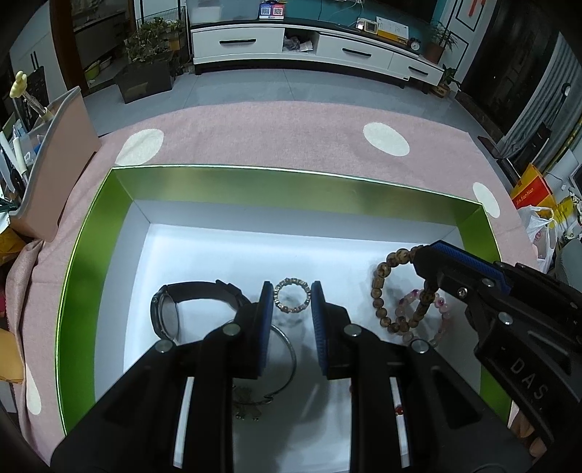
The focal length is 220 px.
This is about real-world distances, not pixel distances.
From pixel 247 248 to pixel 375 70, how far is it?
72.83 inches

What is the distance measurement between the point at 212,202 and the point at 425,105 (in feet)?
6.711

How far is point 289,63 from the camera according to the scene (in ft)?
4.202

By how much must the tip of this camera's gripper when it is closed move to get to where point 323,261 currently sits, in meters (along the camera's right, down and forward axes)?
(0.025, -0.010, 0.042)

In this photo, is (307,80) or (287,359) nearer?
(287,359)

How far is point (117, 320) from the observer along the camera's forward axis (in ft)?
0.378

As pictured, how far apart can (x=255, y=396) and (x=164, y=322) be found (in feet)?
0.253

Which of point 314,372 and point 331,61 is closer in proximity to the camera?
point 314,372

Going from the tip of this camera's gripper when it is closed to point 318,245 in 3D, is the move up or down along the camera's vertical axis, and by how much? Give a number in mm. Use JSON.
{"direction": "up", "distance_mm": 23}

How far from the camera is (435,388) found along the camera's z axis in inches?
1.73

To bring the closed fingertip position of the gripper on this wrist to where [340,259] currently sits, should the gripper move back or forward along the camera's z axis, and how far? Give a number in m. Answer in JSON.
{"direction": "forward", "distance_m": 0.044}

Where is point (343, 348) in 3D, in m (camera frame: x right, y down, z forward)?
(0.020, 0.044, 0.073)

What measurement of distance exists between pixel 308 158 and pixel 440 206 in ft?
0.473

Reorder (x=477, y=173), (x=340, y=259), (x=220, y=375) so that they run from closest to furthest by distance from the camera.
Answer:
(x=220, y=375)
(x=340, y=259)
(x=477, y=173)

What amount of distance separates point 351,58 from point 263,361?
1.812 m

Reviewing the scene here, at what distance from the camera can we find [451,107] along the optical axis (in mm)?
1604

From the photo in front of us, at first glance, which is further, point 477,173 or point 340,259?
point 477,173

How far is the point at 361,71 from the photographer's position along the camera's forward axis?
4.476ft

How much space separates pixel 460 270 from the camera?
0.282ft

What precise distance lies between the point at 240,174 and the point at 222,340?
0.282 ft

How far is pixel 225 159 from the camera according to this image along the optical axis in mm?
218

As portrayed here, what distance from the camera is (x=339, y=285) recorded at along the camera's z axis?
0.164m

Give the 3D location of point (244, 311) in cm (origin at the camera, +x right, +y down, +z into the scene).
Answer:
(-2.1, 3.6, 9.4)

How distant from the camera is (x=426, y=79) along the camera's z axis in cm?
137.2

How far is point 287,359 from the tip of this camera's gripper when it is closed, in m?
0.054

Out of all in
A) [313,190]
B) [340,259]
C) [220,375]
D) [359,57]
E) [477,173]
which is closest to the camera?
[220,375]

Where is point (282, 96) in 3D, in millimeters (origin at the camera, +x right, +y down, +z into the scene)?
(-48, -768, 1120)
